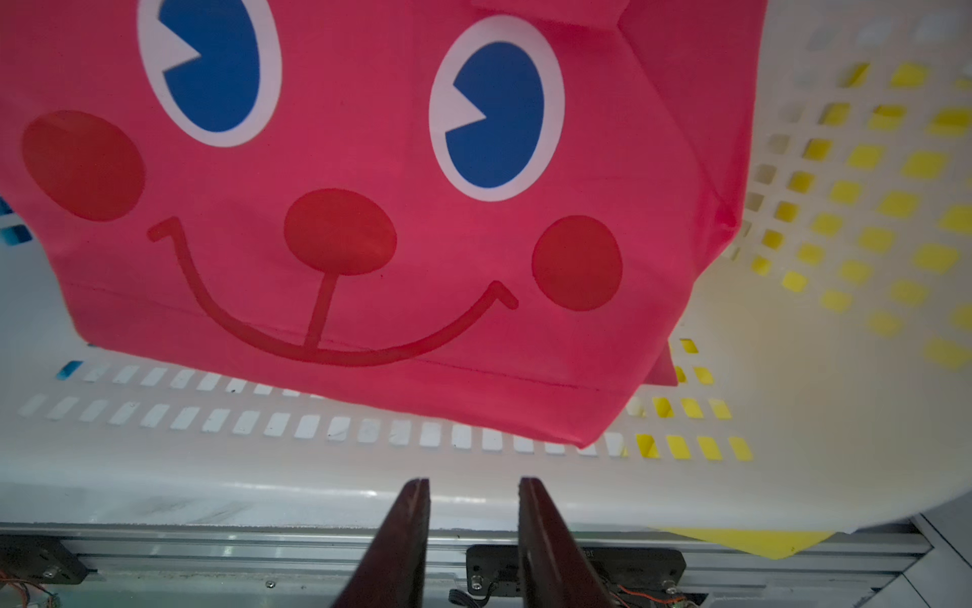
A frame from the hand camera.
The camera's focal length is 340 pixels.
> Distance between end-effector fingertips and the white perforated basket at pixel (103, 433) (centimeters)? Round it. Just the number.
12
